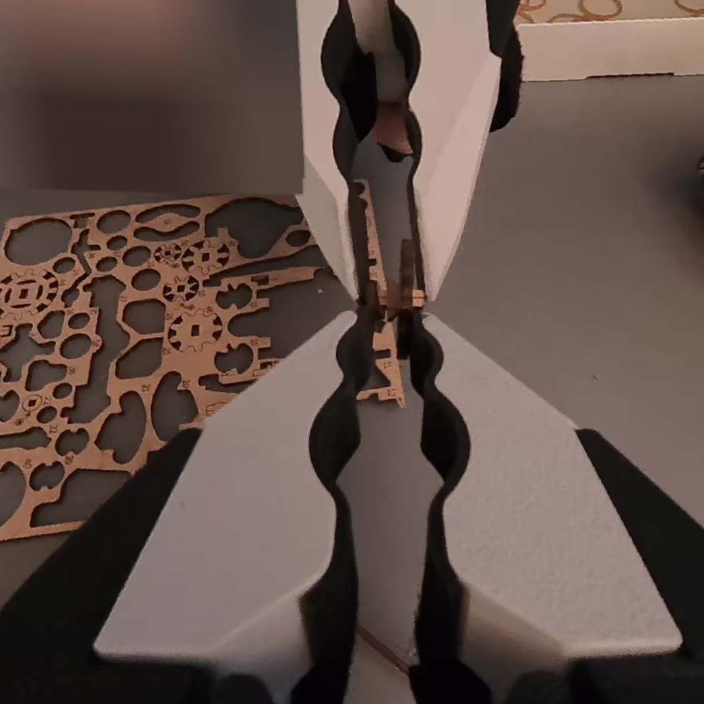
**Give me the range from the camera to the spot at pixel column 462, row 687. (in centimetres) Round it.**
18 centimetres.

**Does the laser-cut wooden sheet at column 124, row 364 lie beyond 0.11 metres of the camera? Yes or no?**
yes

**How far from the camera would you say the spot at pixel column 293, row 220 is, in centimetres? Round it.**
Roughly 30 centimetres.

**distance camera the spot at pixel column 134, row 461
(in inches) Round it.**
The depth is 9 inches.

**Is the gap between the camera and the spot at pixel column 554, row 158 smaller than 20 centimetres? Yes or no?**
no

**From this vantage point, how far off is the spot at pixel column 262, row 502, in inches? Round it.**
Somewhere near 3 inches.

